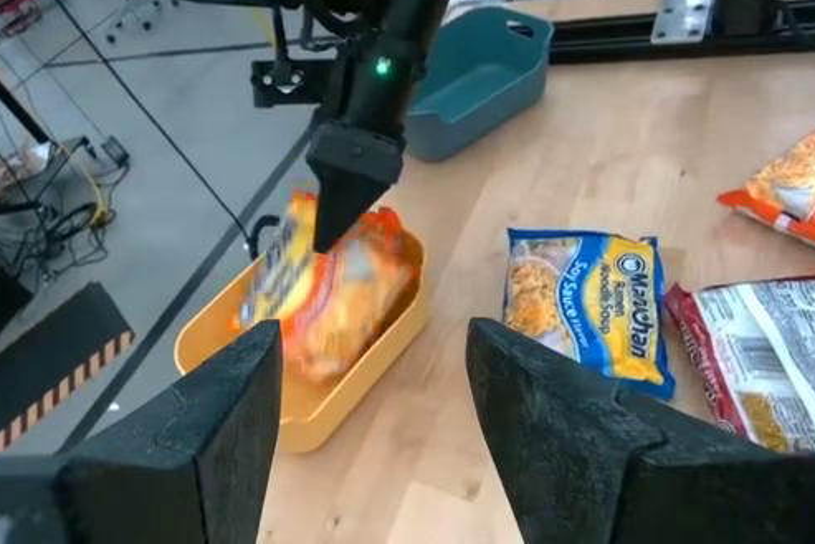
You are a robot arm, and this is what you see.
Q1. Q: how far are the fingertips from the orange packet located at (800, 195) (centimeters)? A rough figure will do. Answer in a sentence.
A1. The Euclidean distance from the gripper fingertips to the orange packet located at (800, 195) is 44 cm.

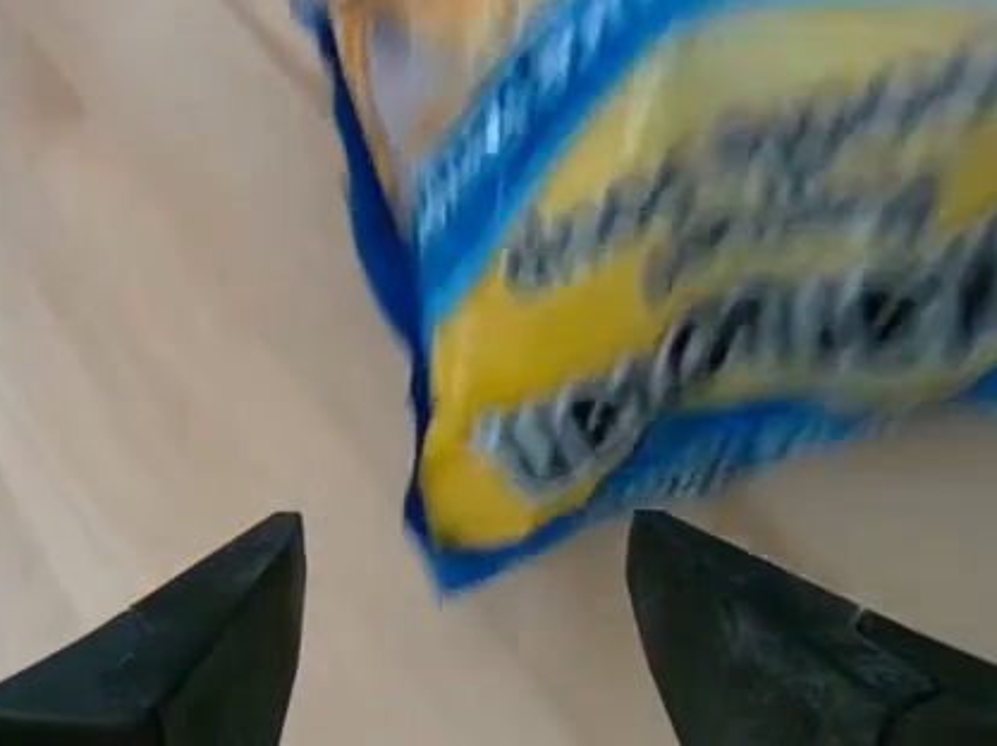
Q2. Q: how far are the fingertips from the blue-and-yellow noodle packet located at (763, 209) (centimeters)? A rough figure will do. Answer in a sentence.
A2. The Euclidean distance from the gripper fingertips to the blue-and-yellow noodle packet located at (763, 209) is 6 cm.

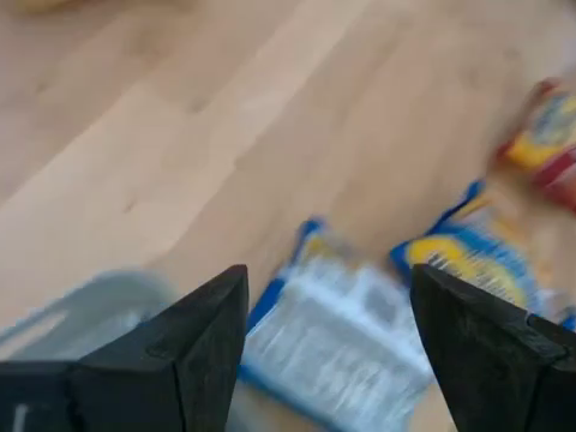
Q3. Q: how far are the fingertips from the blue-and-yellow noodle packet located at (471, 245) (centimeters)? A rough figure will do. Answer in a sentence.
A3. The Euclidean distance from the gripper fingertips to the blue-and-yellow noodle packet located at (471, 245) is 21 cm.

